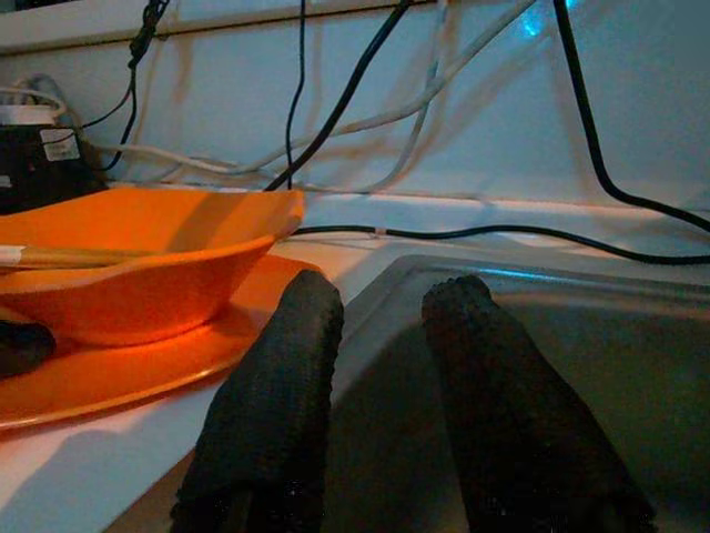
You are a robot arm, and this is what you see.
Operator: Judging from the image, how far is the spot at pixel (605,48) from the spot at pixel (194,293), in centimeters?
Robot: 31 centimeters
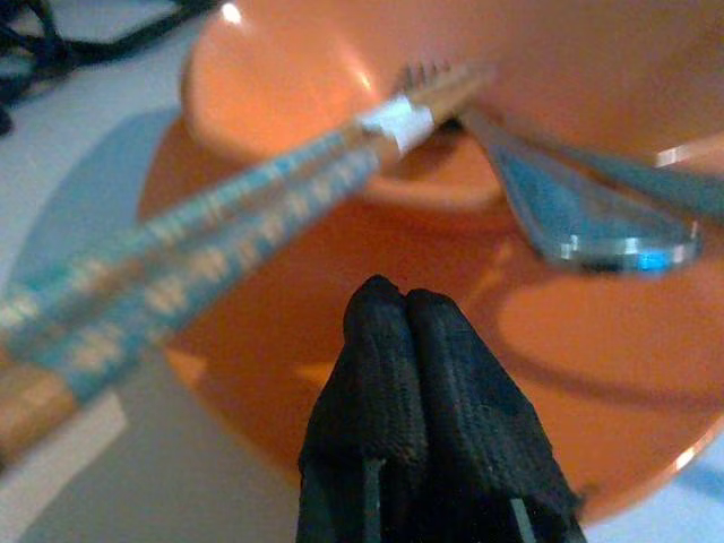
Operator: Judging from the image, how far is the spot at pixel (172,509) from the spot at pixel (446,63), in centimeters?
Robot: 19 centimeters
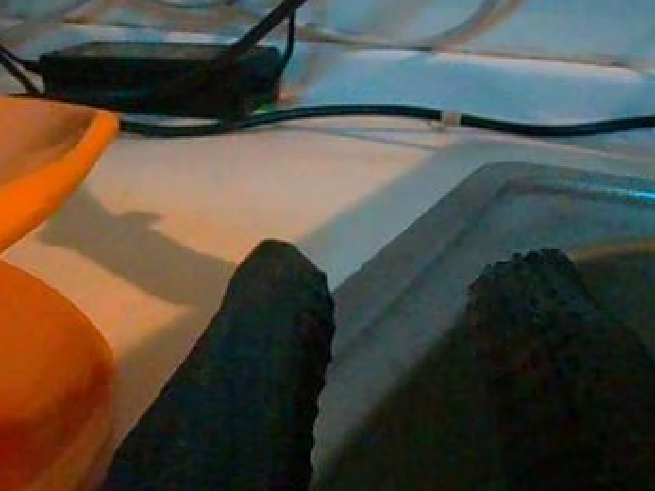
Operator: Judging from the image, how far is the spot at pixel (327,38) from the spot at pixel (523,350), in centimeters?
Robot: 36 centimeters
